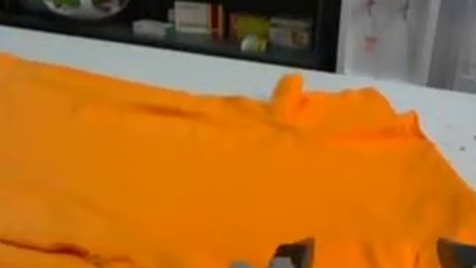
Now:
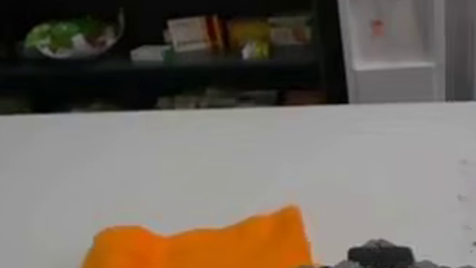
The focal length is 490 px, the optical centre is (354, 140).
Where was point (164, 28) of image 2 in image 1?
[170, 7]
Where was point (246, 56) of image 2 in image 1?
[244, 48]
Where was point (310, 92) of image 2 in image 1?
hidden
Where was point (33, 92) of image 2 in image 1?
hidden
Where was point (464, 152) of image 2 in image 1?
[447, 121]
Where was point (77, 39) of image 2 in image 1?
out of view
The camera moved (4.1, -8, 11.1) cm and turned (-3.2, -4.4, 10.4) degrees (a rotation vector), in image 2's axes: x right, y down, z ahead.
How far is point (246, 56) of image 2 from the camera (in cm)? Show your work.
Same point in image 1: (244, 48)
Lens distortion: small
Corrected for the turn = (244, 48) rotated by (3.2, 4.4, -10.4) degrees = (265, 39)
Shift in x = 265 - 246 = 19 px
Pixels from centre = 265 - 354 = -89 px
Depth = (focal length * move right - pixels from centre * move ahead) / shift = (490 * 4.1 - (-89) * 11.1) / 19 = (2009 - (-987.9)) / 19 = 2996.9 / 19 = 157.7 cm
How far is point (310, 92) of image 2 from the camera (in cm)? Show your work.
Same point in image 1: hidden, so can't triangulate
Depth ~ 172.8 cm
